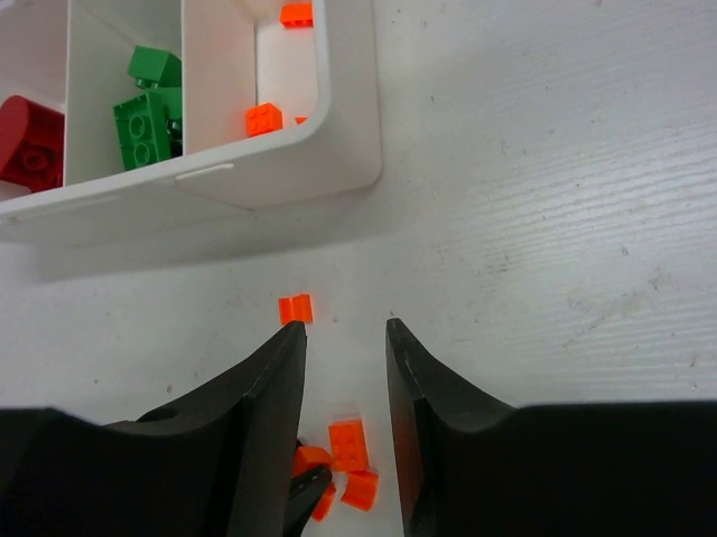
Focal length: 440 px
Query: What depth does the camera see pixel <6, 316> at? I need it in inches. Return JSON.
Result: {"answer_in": 14.2}
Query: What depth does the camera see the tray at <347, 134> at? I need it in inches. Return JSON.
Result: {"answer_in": 7.0}
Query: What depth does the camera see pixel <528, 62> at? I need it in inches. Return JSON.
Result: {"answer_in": 8.6}
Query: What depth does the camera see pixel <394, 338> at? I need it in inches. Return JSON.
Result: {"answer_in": 4.8}
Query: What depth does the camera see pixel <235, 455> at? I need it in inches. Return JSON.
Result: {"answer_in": 2.7}
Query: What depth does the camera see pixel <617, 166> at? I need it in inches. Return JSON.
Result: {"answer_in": 7.8}
